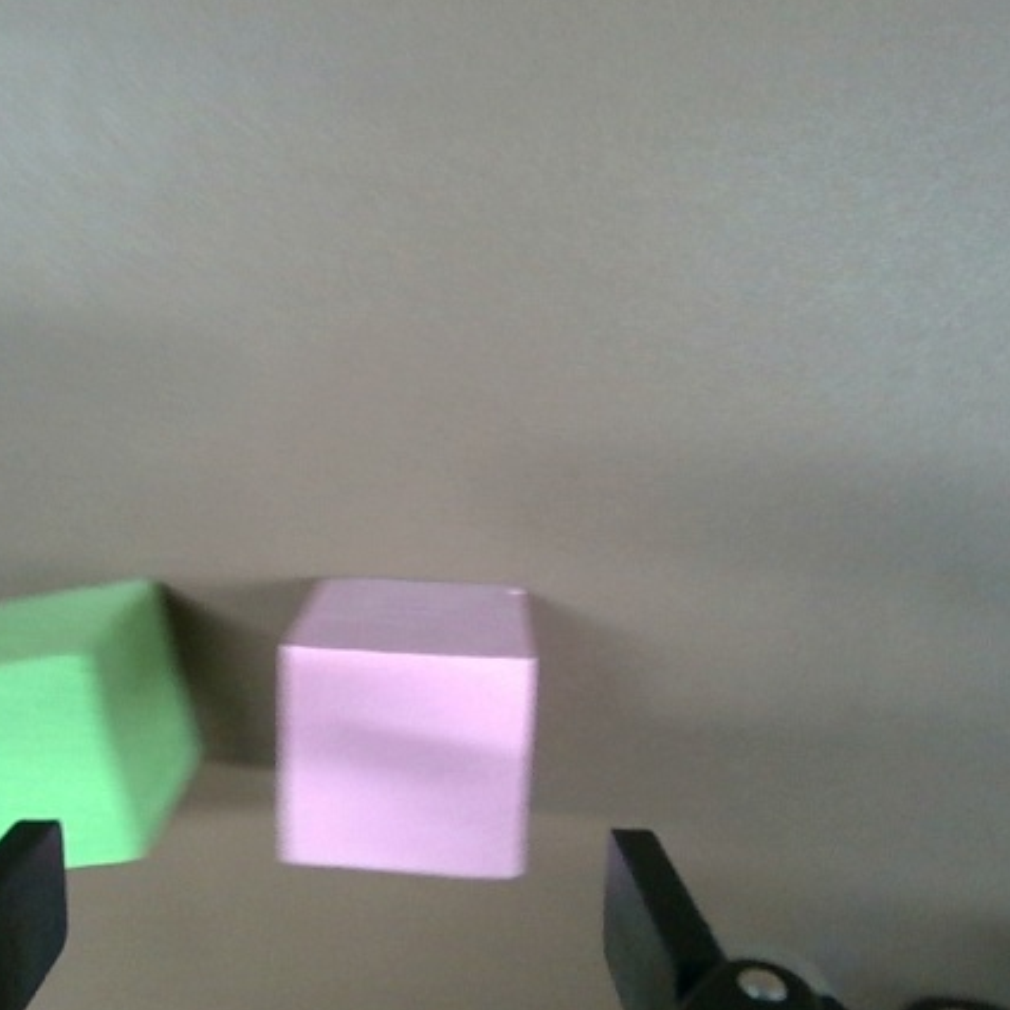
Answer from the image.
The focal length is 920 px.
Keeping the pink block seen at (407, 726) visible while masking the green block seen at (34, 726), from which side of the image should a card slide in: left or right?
left
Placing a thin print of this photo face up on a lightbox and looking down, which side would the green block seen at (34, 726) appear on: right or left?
left
